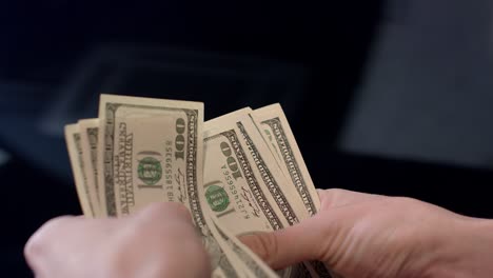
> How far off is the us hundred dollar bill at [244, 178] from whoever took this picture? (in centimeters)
53.1 centimetres
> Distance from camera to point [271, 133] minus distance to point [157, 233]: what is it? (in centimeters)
14.9 centimetres
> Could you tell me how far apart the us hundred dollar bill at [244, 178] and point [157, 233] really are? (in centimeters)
13.0 centimetres
